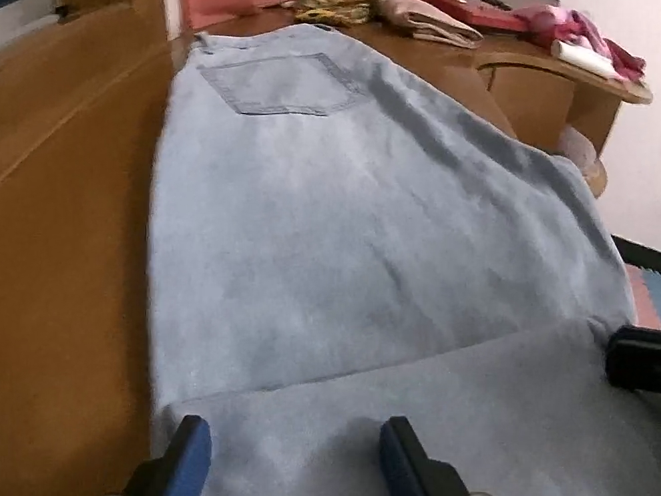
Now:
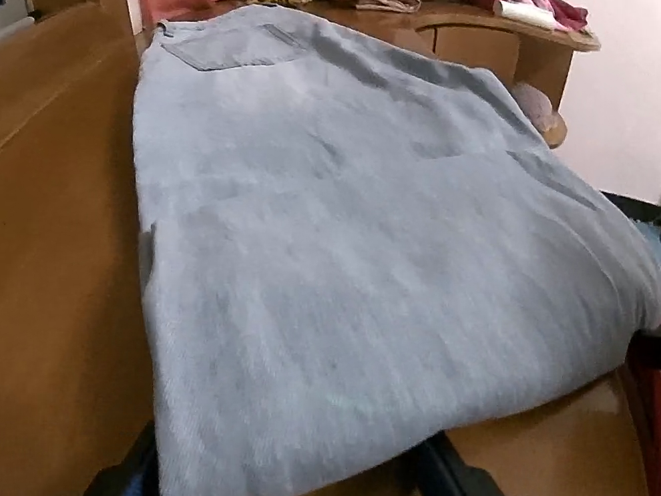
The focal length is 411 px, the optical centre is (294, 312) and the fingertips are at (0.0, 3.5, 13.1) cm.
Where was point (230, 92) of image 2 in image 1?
[274, 154]
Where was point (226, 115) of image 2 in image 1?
[265, 194]
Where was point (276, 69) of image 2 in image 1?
[329, 123]
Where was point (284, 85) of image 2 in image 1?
[338, 152]
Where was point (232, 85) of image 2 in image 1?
[277, 144]
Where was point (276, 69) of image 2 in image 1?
[329, 124]
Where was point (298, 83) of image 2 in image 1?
[354, 149]
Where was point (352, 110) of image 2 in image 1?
[419, 205]
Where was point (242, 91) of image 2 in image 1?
[287, 154]
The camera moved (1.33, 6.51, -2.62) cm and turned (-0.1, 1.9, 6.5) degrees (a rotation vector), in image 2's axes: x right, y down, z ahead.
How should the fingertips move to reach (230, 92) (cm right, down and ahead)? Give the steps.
Same point in image 1: (274, 154)
Lens distortion: too large to triangulate
Depth: about 23.6 cm
Right of the camera: about -4.1 cm
Down from the camera: about -14.2 cm
From the fingertips = (right, down, depth) - fingertips = (-4.1, -14.2, 23.6) - (0.0, 3.5, 13.1) = (-4.1, -17.7, 10.5) cm
Between the fingers? no
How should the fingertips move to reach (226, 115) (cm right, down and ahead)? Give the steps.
Same point in image 1: (265, 194)
Lens distortion: too large to triangulate
Depth: about 21.5 cm
Right of the camera: about -4.0 cm
Down from the camera: about -11.3 cm
From the fingertips = (right, down, depth) - fingertips = (-4.0, -11.3, 21.5) - (0.0, 3.5, 13.1) = (-4.0, -14.8, 8.4) cm
Between the fingers? no
